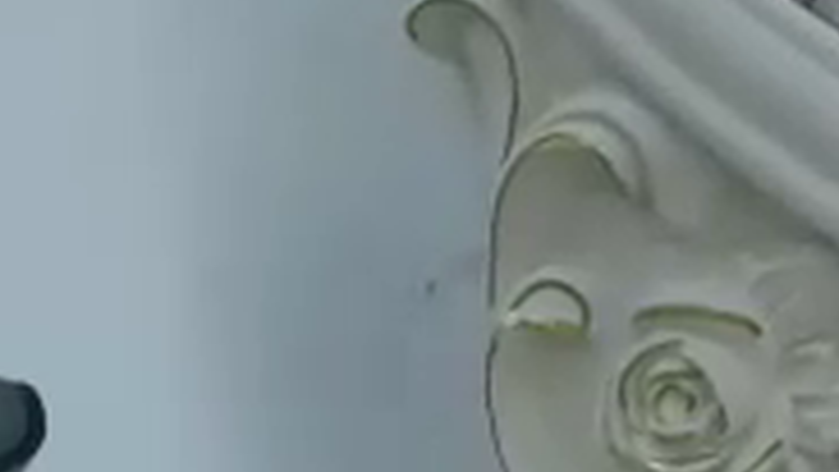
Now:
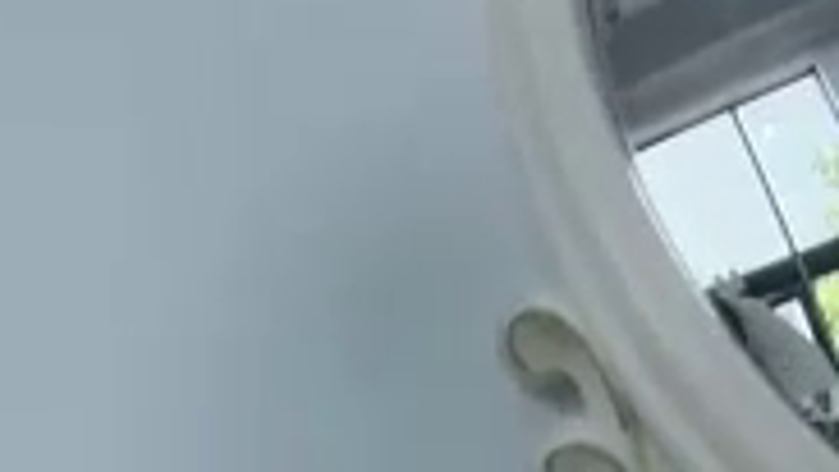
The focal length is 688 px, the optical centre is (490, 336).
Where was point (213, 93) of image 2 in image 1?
out of view
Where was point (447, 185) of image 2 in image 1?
out of view
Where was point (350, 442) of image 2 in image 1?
[259, 83]
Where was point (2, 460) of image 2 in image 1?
out of view
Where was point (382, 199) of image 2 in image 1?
out of view
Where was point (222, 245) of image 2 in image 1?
out of view
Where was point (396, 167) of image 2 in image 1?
out of view
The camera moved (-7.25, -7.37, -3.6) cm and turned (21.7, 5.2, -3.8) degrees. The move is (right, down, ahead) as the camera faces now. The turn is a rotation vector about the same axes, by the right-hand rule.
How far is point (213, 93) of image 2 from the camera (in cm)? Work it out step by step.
In image 1: out of view, so can't triangulate
Depth by eye ~ 51.7 cm
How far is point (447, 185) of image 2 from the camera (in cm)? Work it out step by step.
In image 1: out of view, so can't triangulate
Depth by eye ~ 40.9 cm
